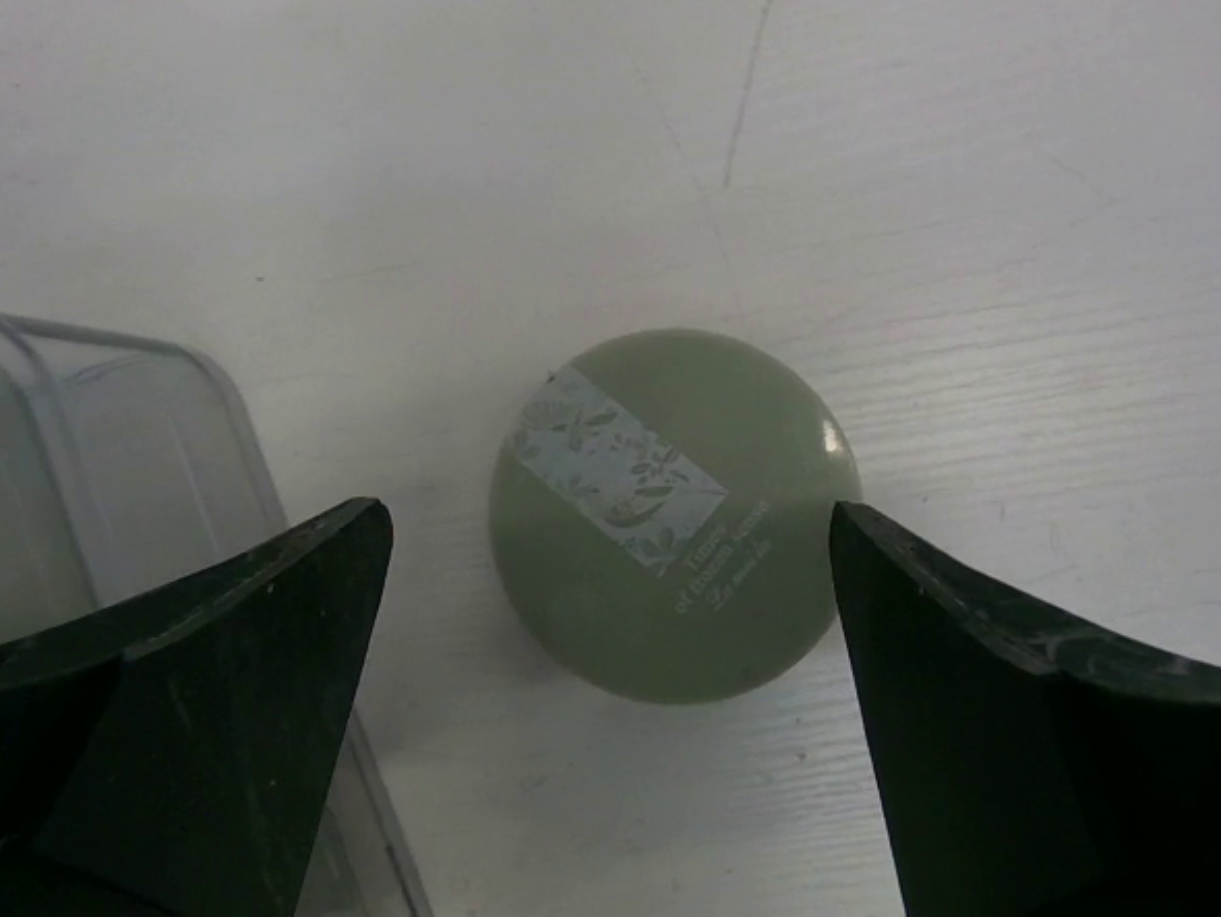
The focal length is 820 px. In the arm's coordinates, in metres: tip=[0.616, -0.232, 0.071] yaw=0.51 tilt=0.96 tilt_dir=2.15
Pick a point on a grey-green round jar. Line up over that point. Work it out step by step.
Grey-green round jar: pixel (675, 470)
Going straight down, the gripper lands at: (614, 517)
Offset right in the image ≈ 0.012 m
Offset up in the image ≈ 0.009 m
Image right, in the arm's axes = (cos(yaw), sin(yaw)) = (cos(0.51), sin(0.51)) = (0.873, 0.488)
Image up, in the arm's axes = (-sin(yaw), cos(yaw)) = (-0.488, 0.873)
Move = offset right * image right + offset up * image up = 0.012 * (0.873, 0.488) + 0.009 * (-0.488, 0.873) = (0.006, 0.014) m
Goal = tip + move = (0.616, -0.232) + (0.006, 0.014) = (0.622, -0.218) m
Length of the move = sqrt(0.006^2 + 0.014^2) = 0.015 m
Lined up before moving (within 0.02 m)? 0.015 < 0.02, so yes
